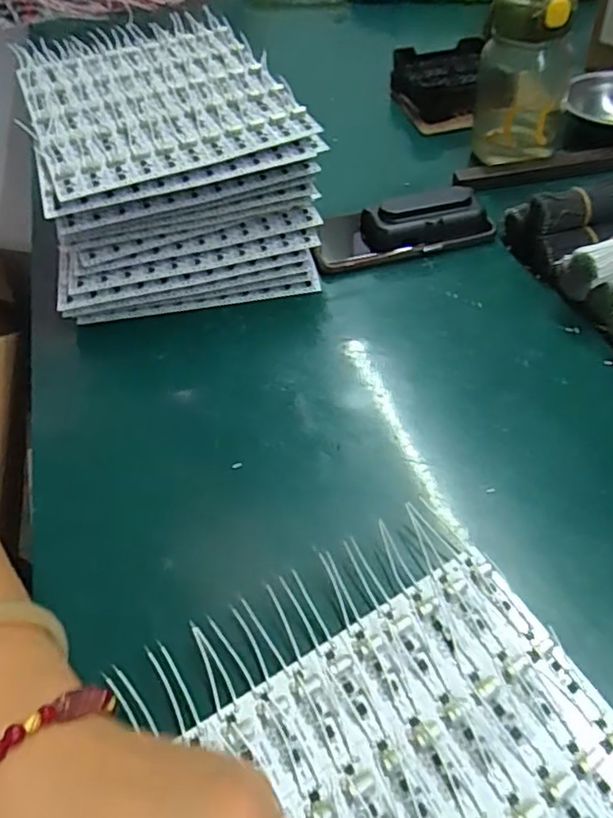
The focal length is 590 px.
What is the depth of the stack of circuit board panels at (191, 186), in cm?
53.3
